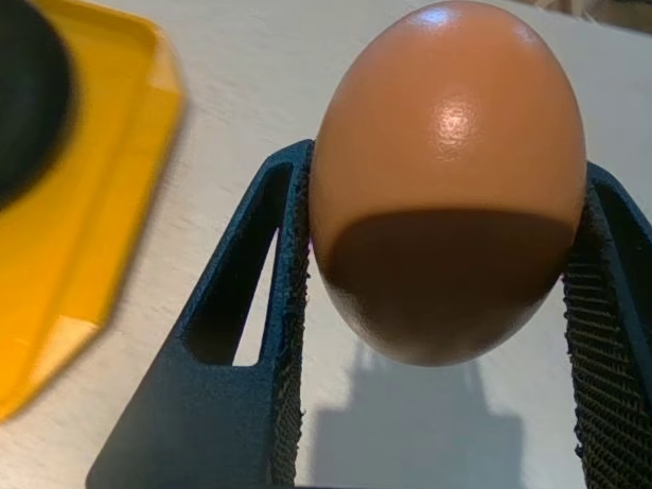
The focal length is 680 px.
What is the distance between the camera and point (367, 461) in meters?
0.414

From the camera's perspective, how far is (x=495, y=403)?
0.441 m

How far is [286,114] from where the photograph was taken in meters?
0.504

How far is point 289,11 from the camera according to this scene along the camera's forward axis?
54.2 centimetres

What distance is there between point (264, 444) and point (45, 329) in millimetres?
371

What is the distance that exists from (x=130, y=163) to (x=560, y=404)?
31.9 cm

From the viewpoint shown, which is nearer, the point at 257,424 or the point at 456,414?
the point at 257,424

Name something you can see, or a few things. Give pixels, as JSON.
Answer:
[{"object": "brown egg", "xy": [447, 176]}]

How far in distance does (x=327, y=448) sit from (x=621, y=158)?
0.323 m

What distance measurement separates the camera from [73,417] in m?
0.408

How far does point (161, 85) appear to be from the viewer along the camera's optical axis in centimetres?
47.3

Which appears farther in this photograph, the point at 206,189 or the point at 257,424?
the point at 206,189

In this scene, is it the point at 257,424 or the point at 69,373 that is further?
the point at 69,373

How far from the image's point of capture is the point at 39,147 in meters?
0.427

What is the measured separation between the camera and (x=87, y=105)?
0.465 metres

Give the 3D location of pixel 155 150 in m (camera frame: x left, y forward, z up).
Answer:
(0.108, 0.447, 0.061)

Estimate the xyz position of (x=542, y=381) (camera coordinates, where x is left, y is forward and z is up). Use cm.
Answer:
(-14.4, 45.1, -9.0)

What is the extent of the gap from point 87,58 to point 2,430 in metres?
0.244
